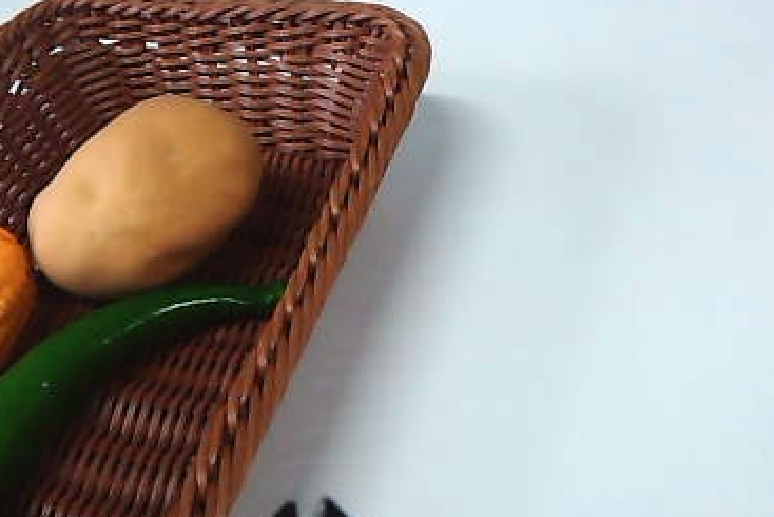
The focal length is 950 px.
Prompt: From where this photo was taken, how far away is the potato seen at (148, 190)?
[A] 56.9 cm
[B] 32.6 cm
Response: [B]

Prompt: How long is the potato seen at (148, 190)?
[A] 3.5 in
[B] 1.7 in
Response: [A]

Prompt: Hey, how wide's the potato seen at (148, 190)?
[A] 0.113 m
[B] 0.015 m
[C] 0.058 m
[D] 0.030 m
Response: [C]

